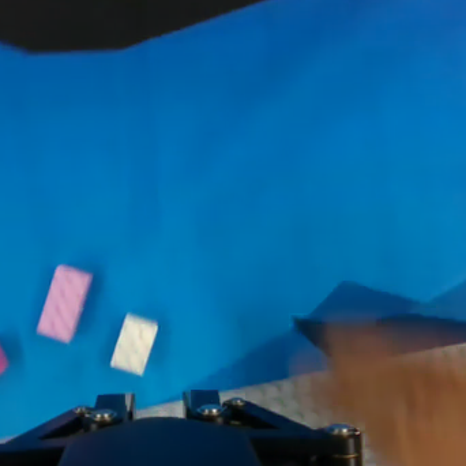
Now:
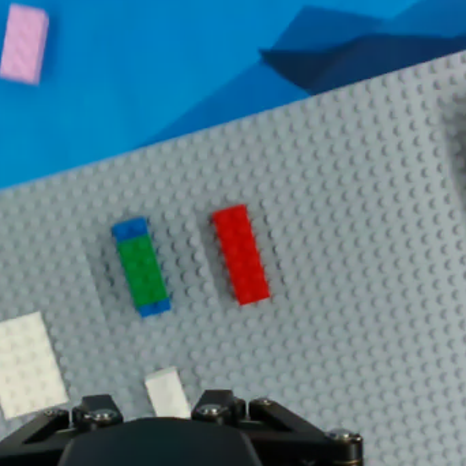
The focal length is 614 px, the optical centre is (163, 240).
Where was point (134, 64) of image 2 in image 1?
[170, 324]
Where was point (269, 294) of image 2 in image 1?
out of view
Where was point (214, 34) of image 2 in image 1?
[251, 302]
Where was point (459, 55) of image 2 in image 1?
out of view
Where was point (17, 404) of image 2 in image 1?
out of view
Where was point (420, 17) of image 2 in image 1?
[455, 301]
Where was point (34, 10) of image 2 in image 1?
[80, 272]
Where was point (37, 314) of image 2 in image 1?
out of view
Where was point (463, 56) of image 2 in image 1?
out of view
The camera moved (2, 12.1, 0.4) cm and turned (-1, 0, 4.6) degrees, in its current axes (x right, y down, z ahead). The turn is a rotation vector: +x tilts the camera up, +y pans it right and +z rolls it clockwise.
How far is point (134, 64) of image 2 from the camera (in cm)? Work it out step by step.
Match in image 1: (170, 324)
Lens distortion: small
Corrected for the turn = (170, 324) rotated by (1, 0, -4.6) degrees = (176, 312)
Parallax in y = 312 - 64 = 248 px
Pixels from centre = 312 - 240 = 72 px
Depth = (focal length · move down - pixels from centre · move ahead) / parallax = (614 · 12.1 - 72 · 0.4) / 248 = (7429.4 - 28.8) / 248 = 7400.6 / 248 = 29.8 cm
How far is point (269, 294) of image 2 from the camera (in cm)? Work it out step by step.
Match in image 1: out of view, so can't triangulate
Estimated depth ≈ 30.2 cm
